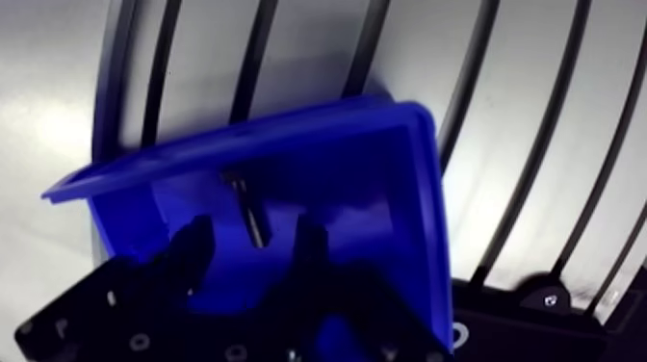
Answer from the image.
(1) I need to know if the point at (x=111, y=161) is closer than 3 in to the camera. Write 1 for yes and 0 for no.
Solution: 0
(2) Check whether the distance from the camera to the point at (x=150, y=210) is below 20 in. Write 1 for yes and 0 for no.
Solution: 1
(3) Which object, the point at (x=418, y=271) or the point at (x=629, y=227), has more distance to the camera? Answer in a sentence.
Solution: It's the point at (x=629, y=227).
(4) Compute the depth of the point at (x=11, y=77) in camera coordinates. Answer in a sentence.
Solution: The camera is 6.6 in from the point at (x=11, y=77).
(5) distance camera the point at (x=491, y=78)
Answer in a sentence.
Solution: That's 6.1 in.
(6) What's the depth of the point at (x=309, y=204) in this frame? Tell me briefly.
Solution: About 7.3 in.
